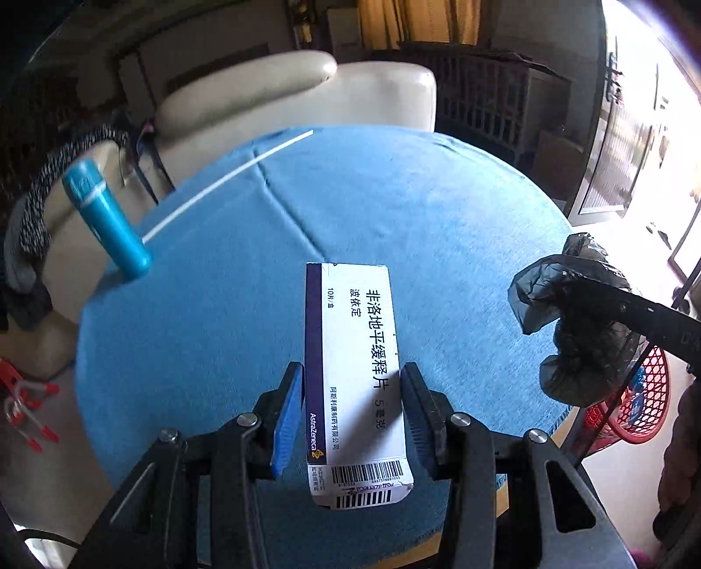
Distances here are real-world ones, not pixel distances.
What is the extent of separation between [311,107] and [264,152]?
211mm

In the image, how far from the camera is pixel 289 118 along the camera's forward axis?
618 mm

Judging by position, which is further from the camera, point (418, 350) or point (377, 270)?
point (418, 350)

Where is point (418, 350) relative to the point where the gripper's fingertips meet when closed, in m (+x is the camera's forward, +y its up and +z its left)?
(0.101, -0.010, -0.062)

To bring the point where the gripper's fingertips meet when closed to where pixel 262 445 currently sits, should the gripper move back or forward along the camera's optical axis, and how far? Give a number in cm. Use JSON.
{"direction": "back", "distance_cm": 6.0}

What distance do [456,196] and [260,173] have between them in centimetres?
38.7

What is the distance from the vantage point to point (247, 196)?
1.446 feet

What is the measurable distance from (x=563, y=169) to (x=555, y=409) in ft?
6.318

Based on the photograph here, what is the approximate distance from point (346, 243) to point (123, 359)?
338mm

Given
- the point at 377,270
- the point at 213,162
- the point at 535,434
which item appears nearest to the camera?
the point at 535,434

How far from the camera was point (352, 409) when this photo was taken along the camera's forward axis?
10.8cm

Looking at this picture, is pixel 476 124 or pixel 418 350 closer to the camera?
pixel 418 350

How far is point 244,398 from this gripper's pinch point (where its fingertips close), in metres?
0.142

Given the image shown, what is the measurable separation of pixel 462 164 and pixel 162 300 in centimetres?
55.9

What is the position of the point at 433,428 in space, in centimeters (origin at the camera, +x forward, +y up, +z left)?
(7.4, -4.0, -2.6)

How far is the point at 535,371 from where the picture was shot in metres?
0.200

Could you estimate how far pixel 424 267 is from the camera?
289 millimetres

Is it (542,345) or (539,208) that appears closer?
(542,345)

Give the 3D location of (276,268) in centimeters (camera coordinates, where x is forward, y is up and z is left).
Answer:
(31.4, 3.8, 8.9)

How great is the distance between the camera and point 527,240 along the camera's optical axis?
0.985 feet

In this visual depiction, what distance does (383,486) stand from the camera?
0.088 meters

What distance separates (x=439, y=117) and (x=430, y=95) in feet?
5.457

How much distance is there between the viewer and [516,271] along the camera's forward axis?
27.2 cm

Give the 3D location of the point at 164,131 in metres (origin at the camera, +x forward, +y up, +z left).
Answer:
(0.479, 0.449, 0.492)

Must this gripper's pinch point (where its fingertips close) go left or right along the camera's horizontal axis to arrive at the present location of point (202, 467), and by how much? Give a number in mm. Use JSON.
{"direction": "left", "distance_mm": 45}

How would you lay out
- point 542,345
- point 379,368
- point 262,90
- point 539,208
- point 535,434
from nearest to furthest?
point 535,434
point 379,368
point 542,345
point 539,208
point 262,90

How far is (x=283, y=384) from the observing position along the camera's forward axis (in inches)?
3.88
